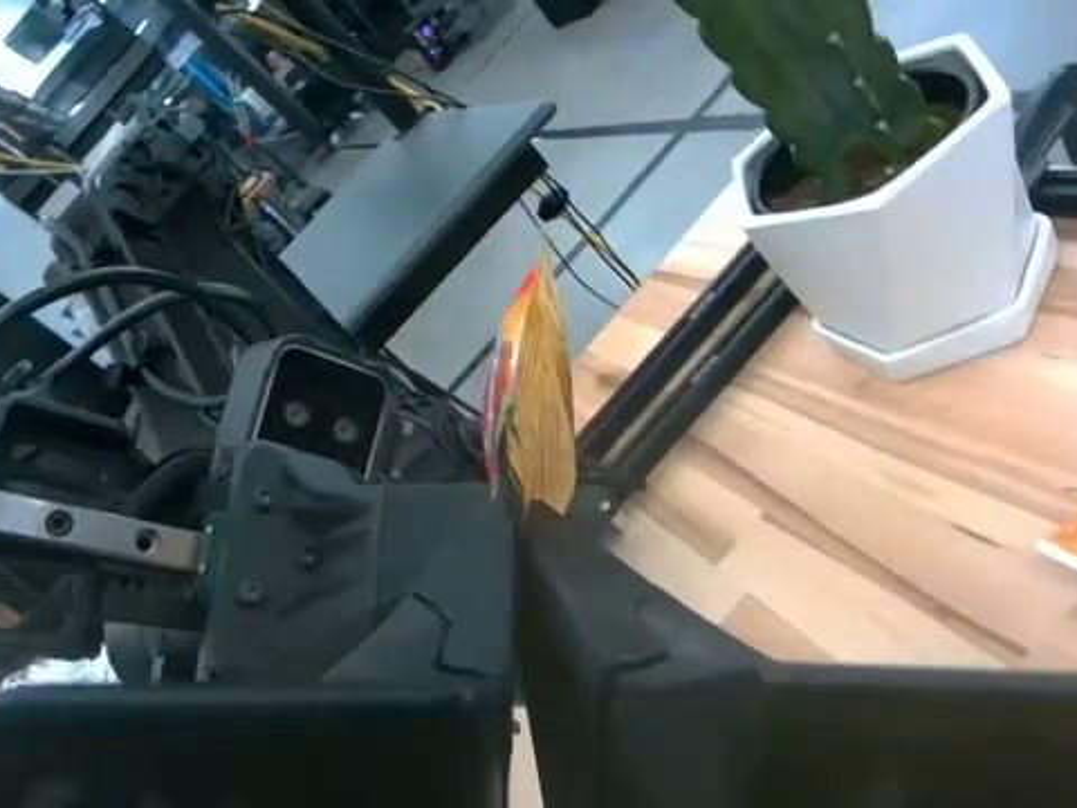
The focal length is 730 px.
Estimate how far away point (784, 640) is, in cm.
39.3
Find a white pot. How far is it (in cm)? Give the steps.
Position in the image: (905, 261)
Edge pixels: (828, 335), (1012, 142)
Size in pixels = sqrt((1012 - 828)**2 + (335 - 142)**2) = 267 px
Real size ~ 14.0 cm
Distance from the camera = focal length * real size / size in pixels = 730 * 14.0 / 267 = 38.3 cm
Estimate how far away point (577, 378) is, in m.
0.685
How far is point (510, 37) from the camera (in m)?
5.485
